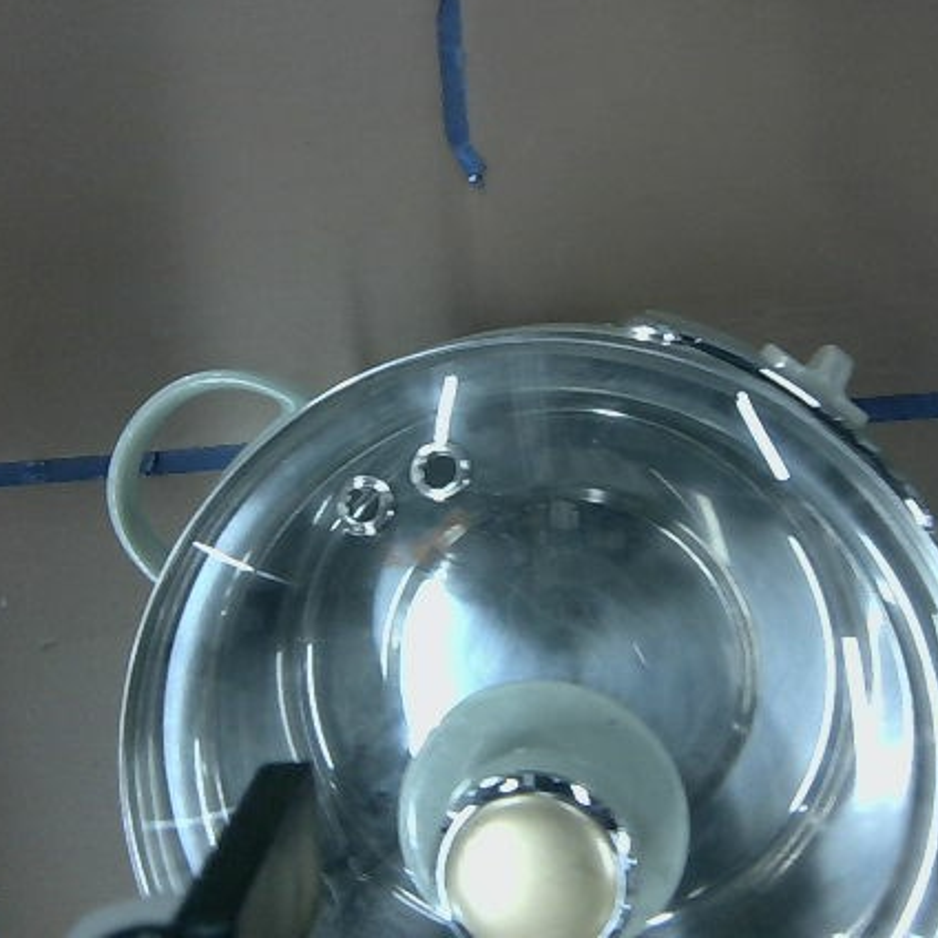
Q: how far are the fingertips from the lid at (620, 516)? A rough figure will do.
~8 inches
